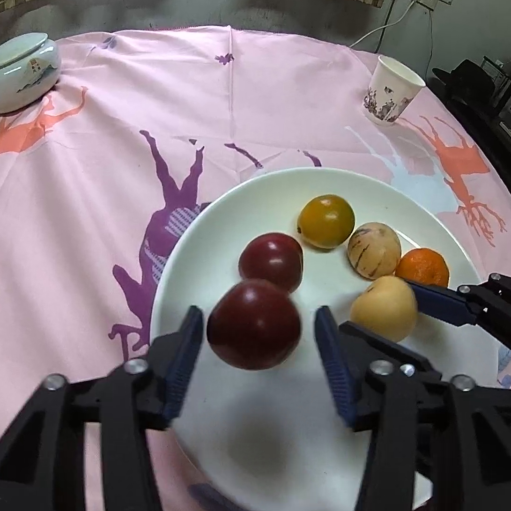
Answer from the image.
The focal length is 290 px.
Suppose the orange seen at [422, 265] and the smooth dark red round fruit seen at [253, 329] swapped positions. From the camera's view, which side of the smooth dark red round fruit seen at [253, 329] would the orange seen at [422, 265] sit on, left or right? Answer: left
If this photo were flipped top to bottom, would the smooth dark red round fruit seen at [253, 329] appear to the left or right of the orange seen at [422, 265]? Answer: left
